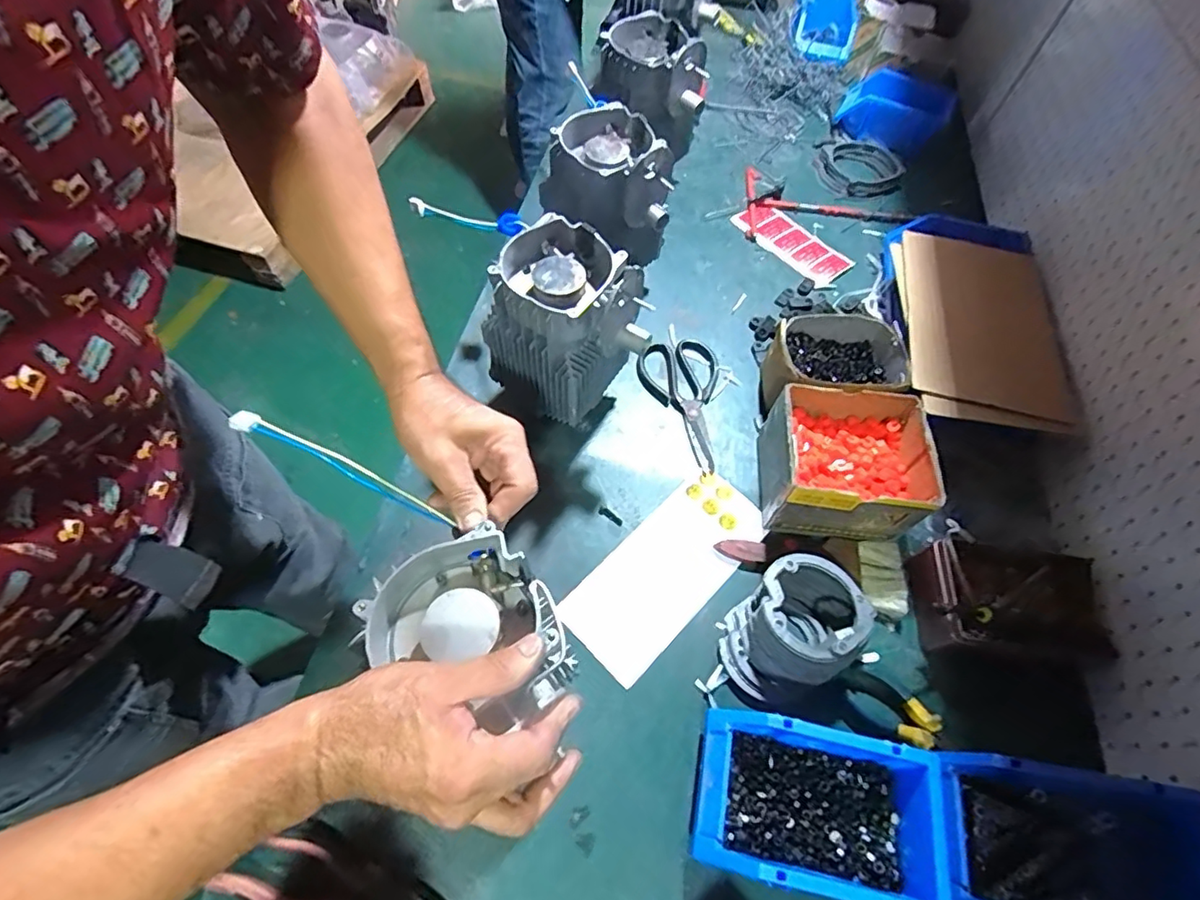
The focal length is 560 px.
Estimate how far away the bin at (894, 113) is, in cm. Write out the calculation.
Edges: (849, 87), (947, 124)
Physical size across the view ~ 18.8 cm
Size in the image = sqrt((947 - 849)**2 + (124 - 87)**2) = 105 px
Depth = focal length * physical size / size in the image = 560 * 18.8 / 105 = 100.3 cm
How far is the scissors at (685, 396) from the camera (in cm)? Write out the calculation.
Edges: (638, 355), (715, 471)
Physical size across the view ~ 17.6 cm
Size in the image = sqrt((715 - 638)**2 + (471 - 355)**2) = 139 px
Depth = focal length * physical size / size in the image = 560 * 17.6 / 139 = 70.9 cm
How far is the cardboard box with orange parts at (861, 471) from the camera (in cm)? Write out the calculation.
Edges: (757, 462), (939, 462)
Physical size across the view ~ 19.9 cm
Size in the image = 939 - 757 = 182 px
Depth = focal length * physical size / size in the image = 560 * 19.9 / 182 = 61.2 cm
